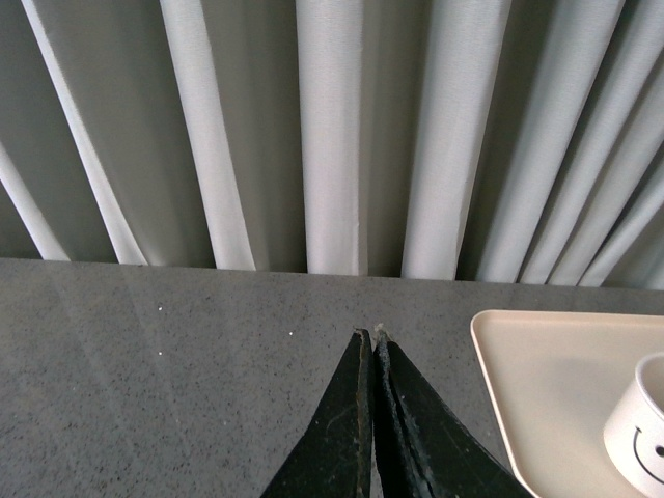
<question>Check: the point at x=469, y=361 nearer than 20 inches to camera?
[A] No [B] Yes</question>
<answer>[B] Yes</answer>
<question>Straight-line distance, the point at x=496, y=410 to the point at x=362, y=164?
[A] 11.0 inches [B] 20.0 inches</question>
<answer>[A] 11.0 inches</answer>
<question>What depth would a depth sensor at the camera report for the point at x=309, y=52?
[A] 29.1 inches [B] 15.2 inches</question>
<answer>[B] 15.2 inches</answer>
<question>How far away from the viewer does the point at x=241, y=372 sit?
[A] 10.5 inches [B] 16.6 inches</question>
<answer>[B] 16.6 inches</answer>
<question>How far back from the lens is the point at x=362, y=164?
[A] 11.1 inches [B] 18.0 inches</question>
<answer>[B] 18.0 inches</answer>
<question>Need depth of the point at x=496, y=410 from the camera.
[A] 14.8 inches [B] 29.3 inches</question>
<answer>[A] 14.8 inches</answer>
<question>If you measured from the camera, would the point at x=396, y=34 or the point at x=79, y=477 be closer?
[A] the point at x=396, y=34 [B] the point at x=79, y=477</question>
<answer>[B] the point at x=79, y=477</answer>
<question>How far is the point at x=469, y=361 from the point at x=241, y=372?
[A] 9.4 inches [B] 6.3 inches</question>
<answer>[A] 9.4 inches</answer>
